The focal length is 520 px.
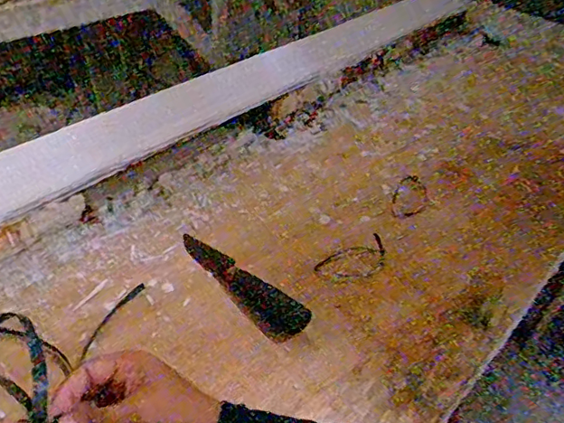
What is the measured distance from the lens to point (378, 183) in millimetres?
773

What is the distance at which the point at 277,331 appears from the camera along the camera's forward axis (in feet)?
1.781

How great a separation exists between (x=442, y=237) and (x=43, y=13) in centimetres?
134.7

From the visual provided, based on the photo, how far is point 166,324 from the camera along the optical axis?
534 mm

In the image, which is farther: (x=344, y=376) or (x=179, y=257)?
(x=179, y=257)

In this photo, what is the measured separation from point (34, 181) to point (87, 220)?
3.43 inches

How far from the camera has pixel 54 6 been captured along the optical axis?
4.766 feet

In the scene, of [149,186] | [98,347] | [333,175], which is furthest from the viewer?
[333,175]

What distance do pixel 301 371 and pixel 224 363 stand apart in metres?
0.075

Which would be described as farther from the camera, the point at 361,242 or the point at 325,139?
the point at 325,139

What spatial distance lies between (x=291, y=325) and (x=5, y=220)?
1.102 ft

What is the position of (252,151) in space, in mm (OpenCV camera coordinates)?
(-46, -94, 818)

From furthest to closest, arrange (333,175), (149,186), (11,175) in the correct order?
(333,175), (149,186), (11,175)

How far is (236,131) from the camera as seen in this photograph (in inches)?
32.70

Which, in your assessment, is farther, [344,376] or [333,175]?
[333,175]

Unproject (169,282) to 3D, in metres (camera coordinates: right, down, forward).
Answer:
(-0.126, 0.080, 0.582)

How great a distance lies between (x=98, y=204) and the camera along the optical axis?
679mm

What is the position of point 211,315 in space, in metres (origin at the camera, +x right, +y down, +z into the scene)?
(-0.074, 0.110, 0.547)

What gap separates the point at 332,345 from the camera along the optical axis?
53.8 centimetres

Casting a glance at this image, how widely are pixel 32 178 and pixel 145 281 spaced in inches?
6.93

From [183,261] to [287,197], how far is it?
20.2 centimetres

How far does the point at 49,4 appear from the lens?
145.0 cm

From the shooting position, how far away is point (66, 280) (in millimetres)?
576
